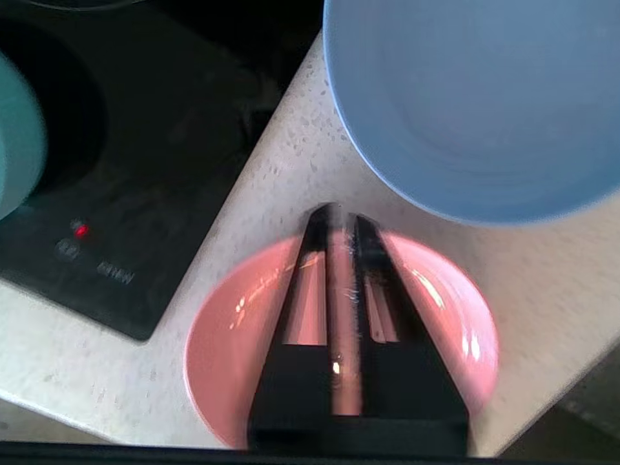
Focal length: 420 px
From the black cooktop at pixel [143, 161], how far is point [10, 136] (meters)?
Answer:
0.066
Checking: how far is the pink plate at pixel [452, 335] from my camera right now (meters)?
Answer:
0.291
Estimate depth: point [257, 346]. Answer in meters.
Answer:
0.285
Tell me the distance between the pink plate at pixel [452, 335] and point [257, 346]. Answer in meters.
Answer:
0.134
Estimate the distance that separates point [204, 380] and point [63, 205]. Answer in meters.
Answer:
0.142
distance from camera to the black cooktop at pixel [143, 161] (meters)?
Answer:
0.240
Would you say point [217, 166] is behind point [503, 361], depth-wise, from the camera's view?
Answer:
no
